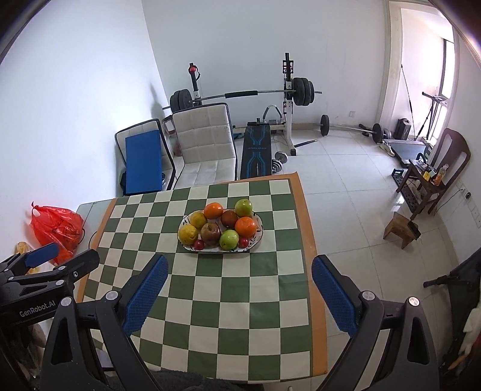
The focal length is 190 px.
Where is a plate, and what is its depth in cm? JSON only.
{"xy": [252, 241], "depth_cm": 53.5}
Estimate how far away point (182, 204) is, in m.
0.683
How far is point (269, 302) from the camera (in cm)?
42.8
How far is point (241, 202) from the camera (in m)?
0.556
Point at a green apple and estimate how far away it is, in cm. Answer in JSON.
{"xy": [229, 239], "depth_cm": 50.1}
